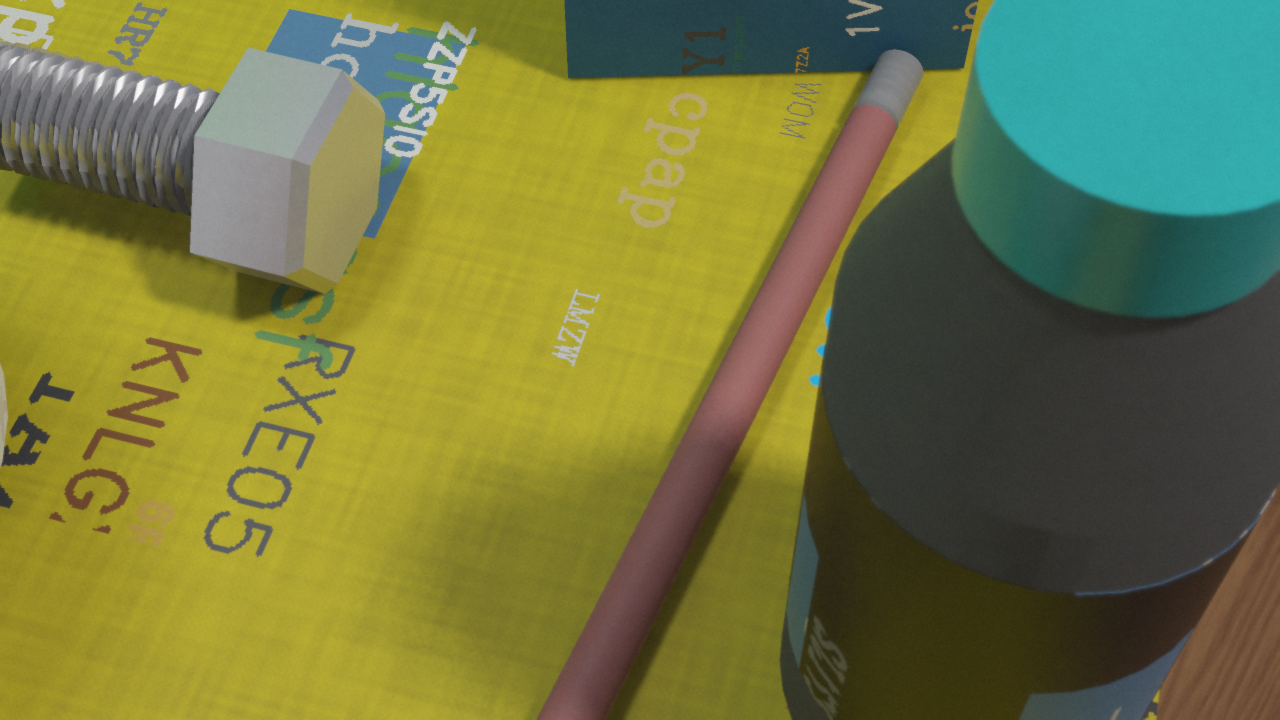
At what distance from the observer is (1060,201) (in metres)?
0.14

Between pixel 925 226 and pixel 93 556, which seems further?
pixel 93 556

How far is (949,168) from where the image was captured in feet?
0.51

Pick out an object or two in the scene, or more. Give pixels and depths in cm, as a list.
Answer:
- bolt [221,161]: 24.5 cm

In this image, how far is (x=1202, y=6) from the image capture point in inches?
5.67

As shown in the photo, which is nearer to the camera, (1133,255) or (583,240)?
(1133,255)

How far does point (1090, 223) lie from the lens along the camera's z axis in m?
0.14

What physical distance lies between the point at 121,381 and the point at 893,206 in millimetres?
138

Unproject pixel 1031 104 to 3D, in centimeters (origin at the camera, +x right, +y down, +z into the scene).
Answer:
(3.1, -2.0, 13.8)

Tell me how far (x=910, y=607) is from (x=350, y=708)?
86 mm

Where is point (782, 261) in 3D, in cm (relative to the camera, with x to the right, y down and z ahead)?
(2.1, -1.5, 26.2)

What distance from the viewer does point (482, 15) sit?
30.2cm

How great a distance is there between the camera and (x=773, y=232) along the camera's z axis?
0.27m

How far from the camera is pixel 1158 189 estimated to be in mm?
133

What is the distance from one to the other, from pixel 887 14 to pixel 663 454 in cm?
8.5

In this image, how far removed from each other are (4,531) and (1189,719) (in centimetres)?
76.6

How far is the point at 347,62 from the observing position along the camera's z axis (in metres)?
0.30

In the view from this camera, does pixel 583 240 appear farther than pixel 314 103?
Yes
